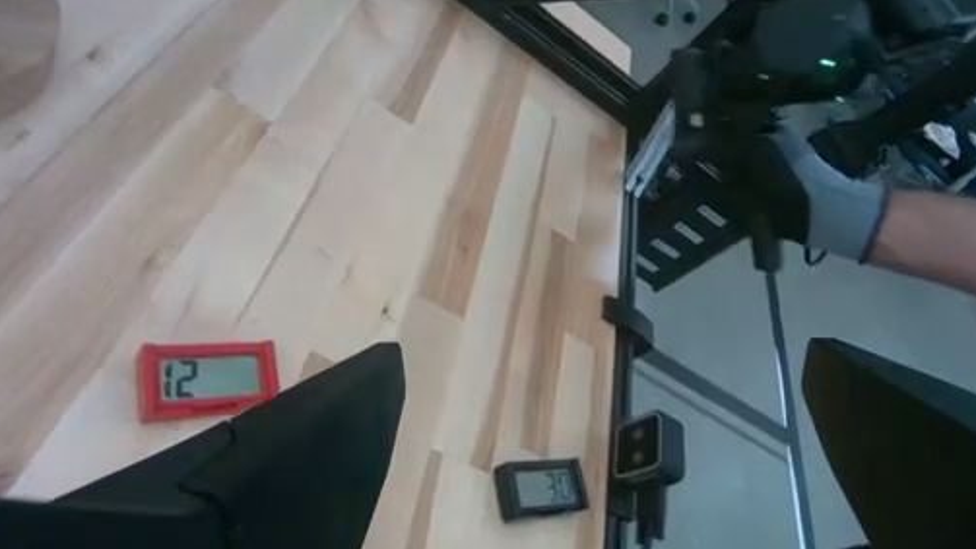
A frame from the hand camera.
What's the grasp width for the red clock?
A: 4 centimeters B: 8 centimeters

A

